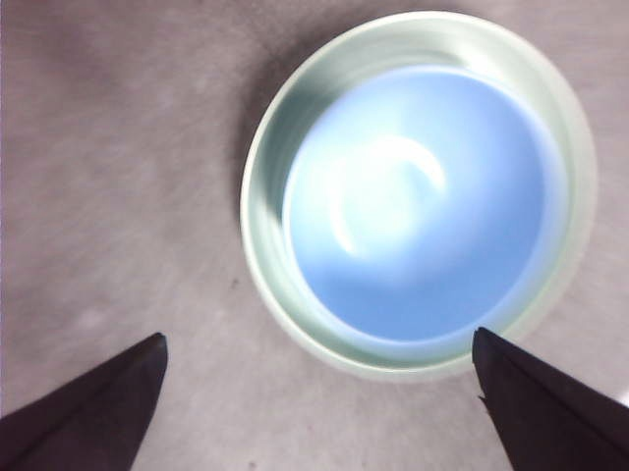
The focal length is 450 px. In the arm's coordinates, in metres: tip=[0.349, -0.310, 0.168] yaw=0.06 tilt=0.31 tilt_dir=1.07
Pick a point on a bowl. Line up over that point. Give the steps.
Bowl: pixel (439, 245)
Going straight down, the gripper lands at: (285, 265)
Offset right in the image ≈ 0.091 m
Offset up in the image ≈ 0.009 m
Image right, in the arm's axes = (cos(yaw), sin(yaw)) = (cos(0.06), sin(0.06)) = (0.998, 0.060)
Image up, in the arm's axes = (-sin(yaw), cos(yaw)) = (-0.060, 0.998)
Move = offset right × image right + offset up × image up = 0.091 × (0.998, 0.060) + 0.009 × (-0.060, 0.998) = (0.090, 0.014) m
Goal = tip + move = (0.349, -0.310) + (0.090, 0.014) = (0.439, -0.296) m
Length of the move = √(0.090² + 0.014²) = 0.091 m
Lined up already (within 0.02 m)? 0.091 ≥ 0.02, so no
